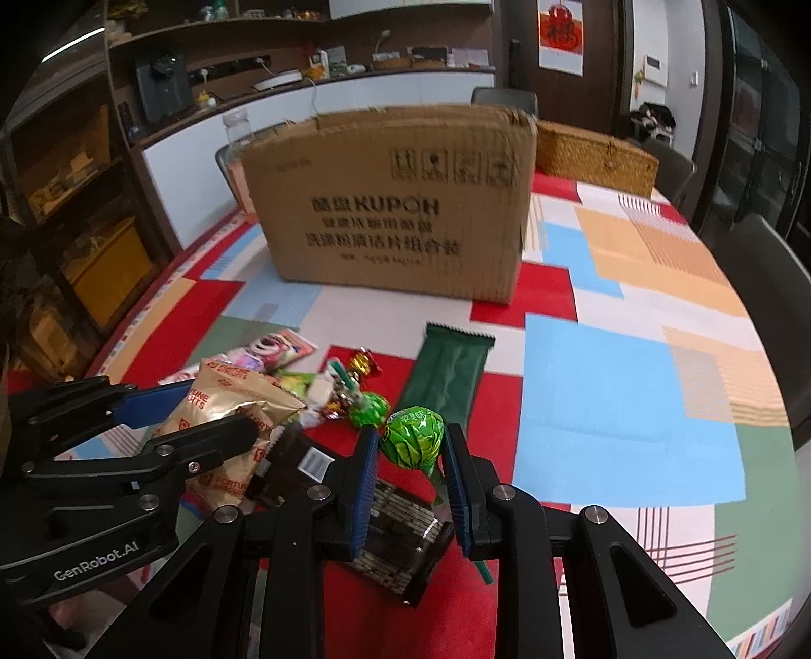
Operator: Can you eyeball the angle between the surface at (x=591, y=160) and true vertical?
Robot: 2°
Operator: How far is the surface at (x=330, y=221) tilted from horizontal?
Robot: 90°
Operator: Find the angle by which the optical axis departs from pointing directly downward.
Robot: 43°
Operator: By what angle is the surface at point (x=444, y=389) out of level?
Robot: 4°
